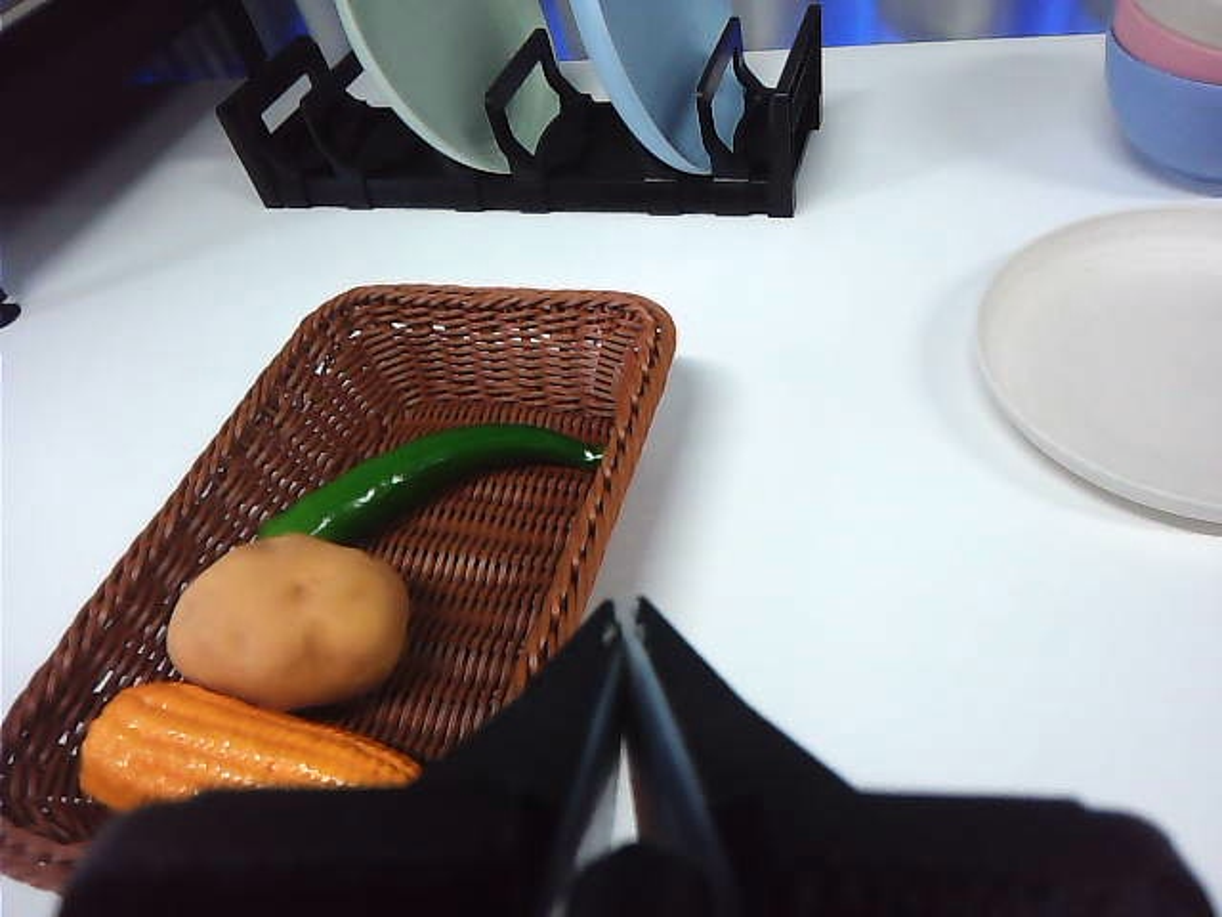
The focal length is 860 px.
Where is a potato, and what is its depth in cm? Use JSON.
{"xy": [294, 621], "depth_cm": 31.4}
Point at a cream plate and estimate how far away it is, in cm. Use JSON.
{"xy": [1100, 319], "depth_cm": 44.0}
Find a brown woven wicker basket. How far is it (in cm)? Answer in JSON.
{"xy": [392, 363], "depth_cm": 47.1}
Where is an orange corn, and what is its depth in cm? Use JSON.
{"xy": [172, 740], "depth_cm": 30.2}
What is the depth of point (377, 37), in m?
0.547
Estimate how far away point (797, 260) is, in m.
0.531
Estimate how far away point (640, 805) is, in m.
0.113
